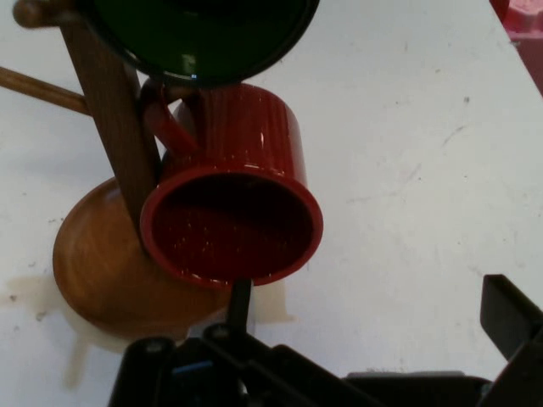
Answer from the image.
Relative to the camera, the spot at pixel 407,52 sits at a depth of 20.7 in.
The camera sees the spot at pixel 153,231 at a depth of 11.5 in.
The real-world distance between the spot at pixel 141,58 and the spot at pixel 48,221 is approximately 9.8 in.
The spot at pixel 141,58 has a depth from the camera of 7.9 in.
The distance from the spot at pixel 170,63 to the spot at pixel 407,52 is 14.9 in.
